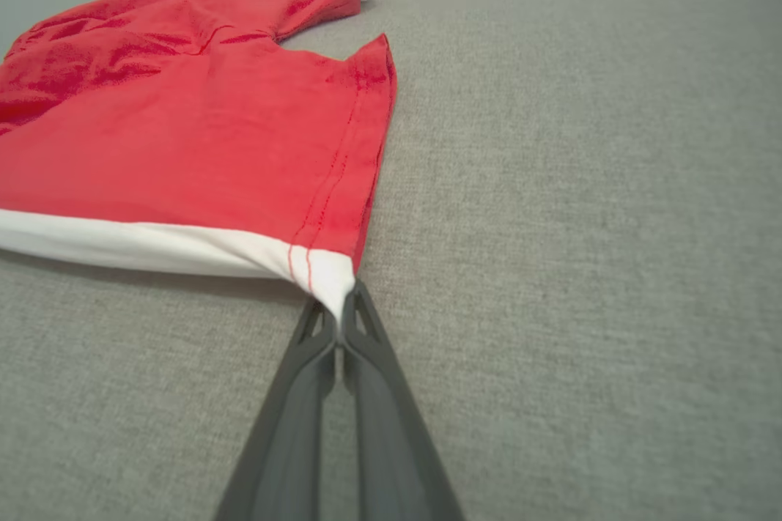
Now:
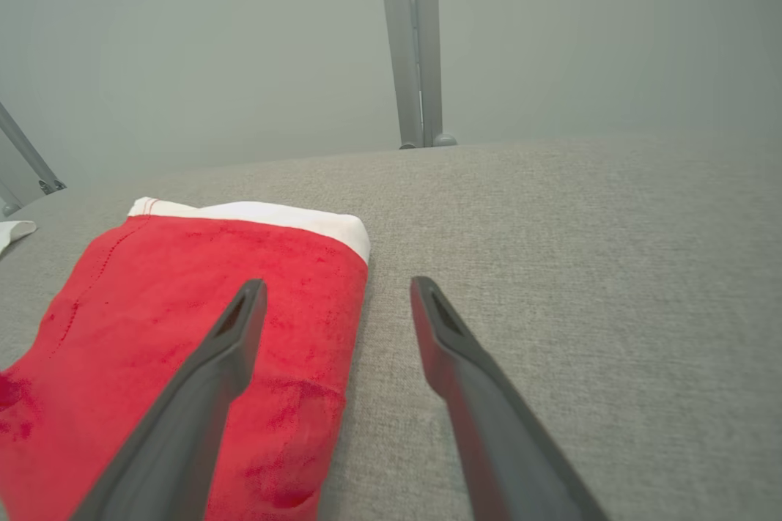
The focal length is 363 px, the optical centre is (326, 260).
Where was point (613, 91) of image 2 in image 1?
out of view
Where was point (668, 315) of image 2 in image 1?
[457, 103]
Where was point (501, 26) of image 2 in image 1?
out of view
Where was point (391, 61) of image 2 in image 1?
out of view
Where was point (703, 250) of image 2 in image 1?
[516, 59]
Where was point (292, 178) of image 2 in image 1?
hidden
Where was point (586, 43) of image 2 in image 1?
out of view
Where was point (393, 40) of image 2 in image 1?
out of view
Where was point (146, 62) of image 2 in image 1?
out of view
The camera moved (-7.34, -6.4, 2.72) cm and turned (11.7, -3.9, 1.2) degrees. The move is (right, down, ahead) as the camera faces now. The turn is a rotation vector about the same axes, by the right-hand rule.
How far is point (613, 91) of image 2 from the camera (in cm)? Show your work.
Match in image 1: out of view, so can't triangulate
Estimated depth ≈ 49.5 cm
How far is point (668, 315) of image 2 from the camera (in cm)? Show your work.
Match in image 1: (457, 103)
Lens distortion: too large to triangulate
Estimated depth ≈ 15.1 cm
